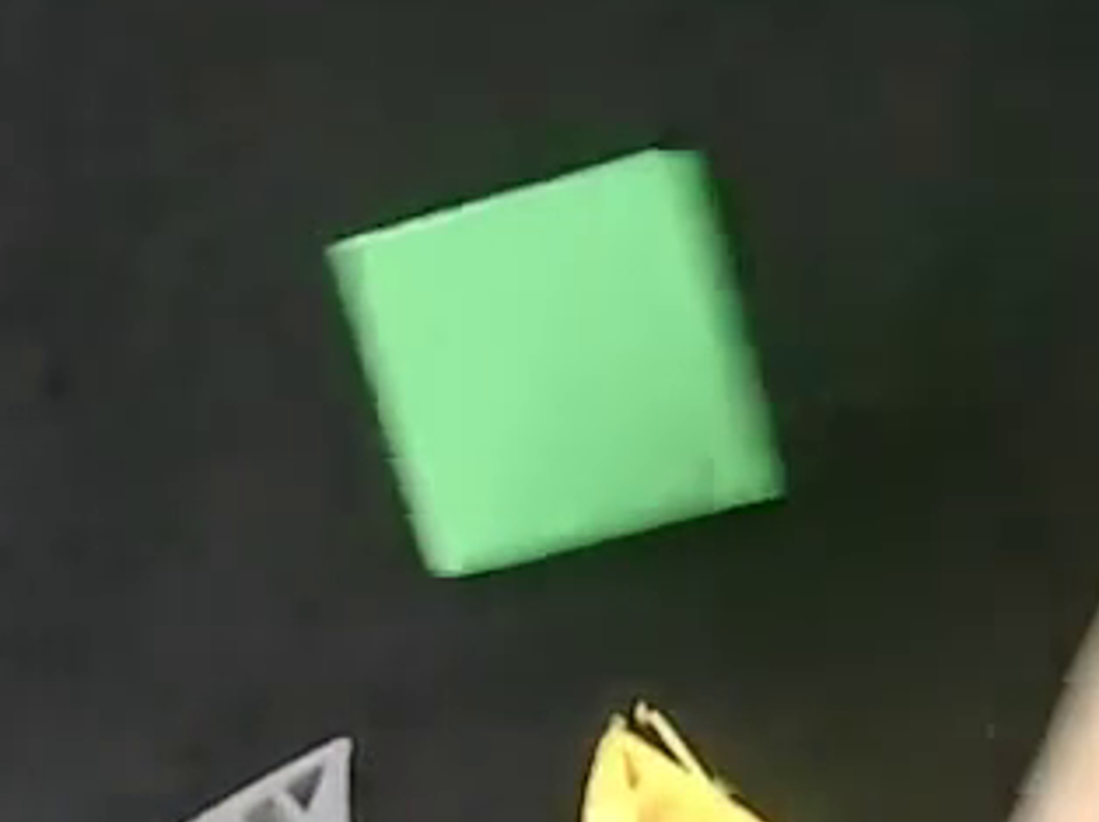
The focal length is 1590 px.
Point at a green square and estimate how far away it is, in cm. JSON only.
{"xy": [561, 362], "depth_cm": 15.5}
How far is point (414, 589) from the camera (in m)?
0.170
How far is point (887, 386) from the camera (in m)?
0.165
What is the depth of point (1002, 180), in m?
0.161
